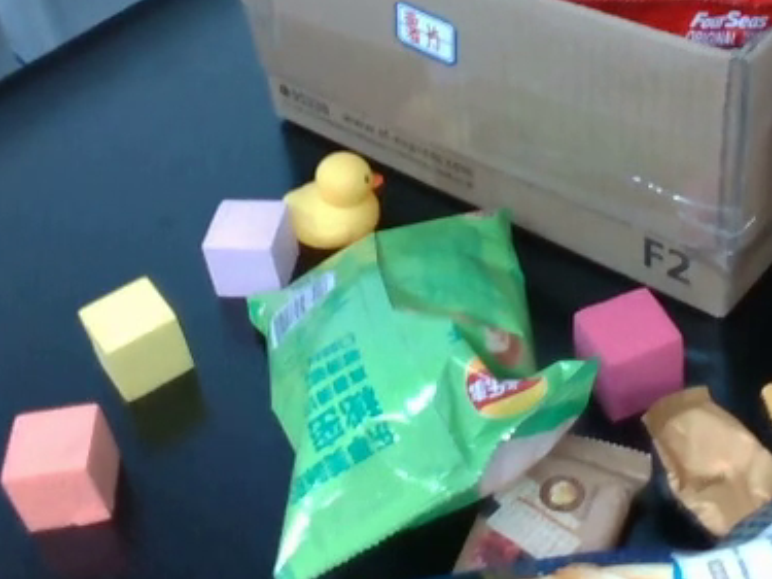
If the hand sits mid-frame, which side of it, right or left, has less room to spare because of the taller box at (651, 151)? right
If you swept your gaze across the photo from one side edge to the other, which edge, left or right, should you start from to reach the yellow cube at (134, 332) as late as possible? right
